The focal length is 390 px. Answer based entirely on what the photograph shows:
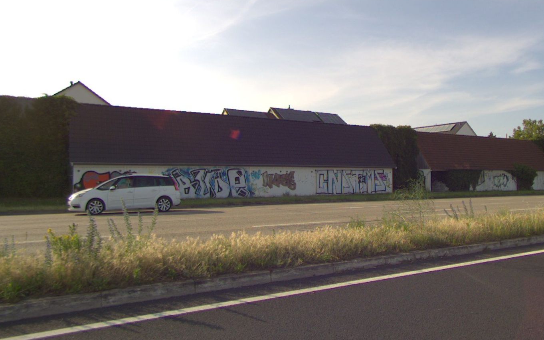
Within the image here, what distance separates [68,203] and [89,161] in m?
5.84

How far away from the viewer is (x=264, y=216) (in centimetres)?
1331

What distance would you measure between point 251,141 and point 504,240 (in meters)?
25.5

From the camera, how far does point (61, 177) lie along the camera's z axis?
27.0 meters

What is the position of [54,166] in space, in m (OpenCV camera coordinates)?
(-14.25, -0.21, 26.87)

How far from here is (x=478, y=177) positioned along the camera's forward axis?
43520mm

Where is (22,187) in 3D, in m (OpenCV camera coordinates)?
(-15.51, 1.03, 25.62)

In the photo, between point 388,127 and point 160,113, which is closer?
point 160,113

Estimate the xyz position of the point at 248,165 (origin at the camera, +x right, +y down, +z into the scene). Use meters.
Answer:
(-1.84, -0.39, 30.81)

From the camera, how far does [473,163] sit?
43.0 m

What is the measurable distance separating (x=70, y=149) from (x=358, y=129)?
25.1 metres

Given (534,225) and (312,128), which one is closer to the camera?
(534,225)

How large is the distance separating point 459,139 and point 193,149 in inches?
1274

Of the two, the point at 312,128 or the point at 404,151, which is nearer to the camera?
the point at 312,128

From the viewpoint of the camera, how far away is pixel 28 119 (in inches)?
1047

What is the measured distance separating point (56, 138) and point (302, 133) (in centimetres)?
1891

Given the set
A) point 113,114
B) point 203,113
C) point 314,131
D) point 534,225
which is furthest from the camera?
point 314,131

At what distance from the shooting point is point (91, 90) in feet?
131

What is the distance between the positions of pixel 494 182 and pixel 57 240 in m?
47.5

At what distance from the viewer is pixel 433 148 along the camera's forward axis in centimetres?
4182

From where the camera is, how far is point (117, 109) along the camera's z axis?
2900cm

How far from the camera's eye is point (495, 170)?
44832 mm

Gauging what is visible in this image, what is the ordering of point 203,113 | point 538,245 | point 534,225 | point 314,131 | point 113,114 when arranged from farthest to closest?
point 314,131, point 203,113, point 113,114, point 534,225, point 538,245
